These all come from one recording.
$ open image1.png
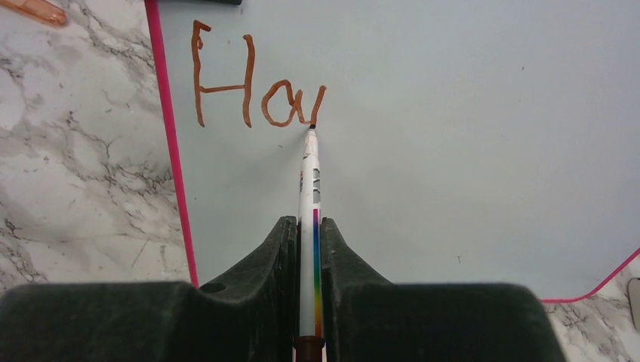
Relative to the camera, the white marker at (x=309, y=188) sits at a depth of 15.7 cm.
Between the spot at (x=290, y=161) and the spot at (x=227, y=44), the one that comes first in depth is the spot at (x=227, y=44).
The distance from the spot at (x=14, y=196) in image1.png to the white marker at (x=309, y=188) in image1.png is 32.8 cm.
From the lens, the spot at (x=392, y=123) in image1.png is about 20.4 cm away.
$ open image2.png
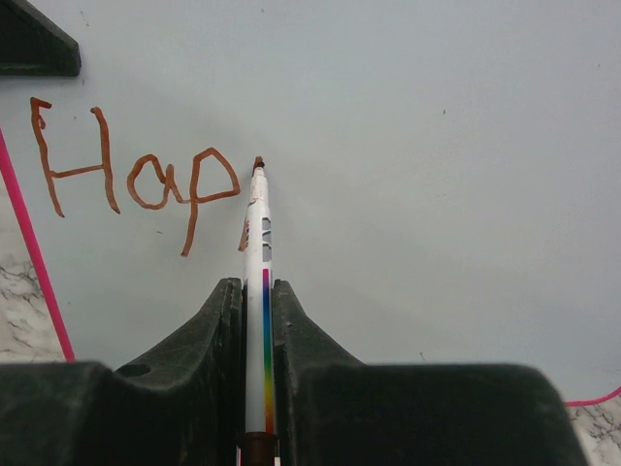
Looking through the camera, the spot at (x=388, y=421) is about 3.1 cm away.
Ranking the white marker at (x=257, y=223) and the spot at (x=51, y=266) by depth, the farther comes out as the spot at (x=51, y=266).
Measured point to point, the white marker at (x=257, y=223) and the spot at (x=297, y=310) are 5.8 cm apart.
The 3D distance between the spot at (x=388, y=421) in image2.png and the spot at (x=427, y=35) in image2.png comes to 18.2 cm.
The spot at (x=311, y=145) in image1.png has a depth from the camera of 18.3 cm.
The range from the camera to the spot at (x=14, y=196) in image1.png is 31.1 cm.
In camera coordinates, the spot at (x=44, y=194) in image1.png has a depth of 31.6 cm.
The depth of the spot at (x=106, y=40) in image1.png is 36.7 cm.
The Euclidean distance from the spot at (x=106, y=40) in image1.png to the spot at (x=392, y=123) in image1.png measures 35.4 cm.
